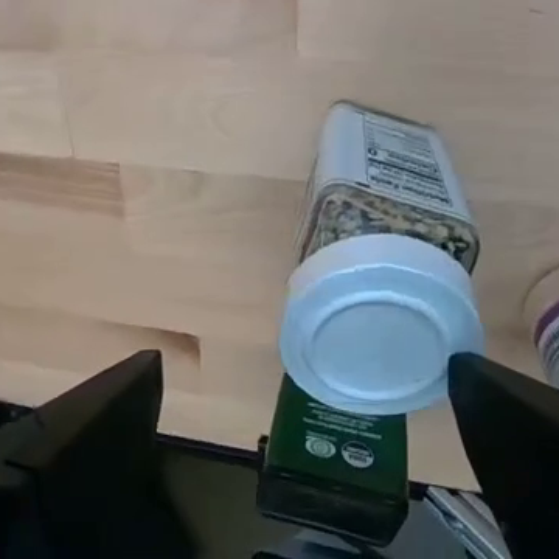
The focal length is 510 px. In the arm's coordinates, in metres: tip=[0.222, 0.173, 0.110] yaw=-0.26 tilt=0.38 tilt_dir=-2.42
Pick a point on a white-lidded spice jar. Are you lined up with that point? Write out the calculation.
White-lidded spice jar: at (382, 317)
Spot straight below the gripper: (313, 347)
Error right in the picture ≈ 0.014 m
Error up in the picture ≈ 0.009 m
Picture right, in the arm's axes = (cos(yaw), sin(yaw)) = (cos(-0.26), sin(-0.26)) = (0.966, -0.257)
Picture up, in the arm's axes = (-sin(yaw), cos(yaw)) = (0.257, 0.966)
Move = error right × picture right + error up × picture up = 0.014 × (0.966, -0.257) + 0.009 × (0.257, 0.966) = (0.016, 0.005) m
Target = tip + move = (0.222, 0.173) + (0.016, 0.005) = (0.238, 0.178) m
Length of the move = √(0.016² + 0.005²) = 0.017 m
Lined up (within 0.02 m)? 0.017 < 0.02, so yes
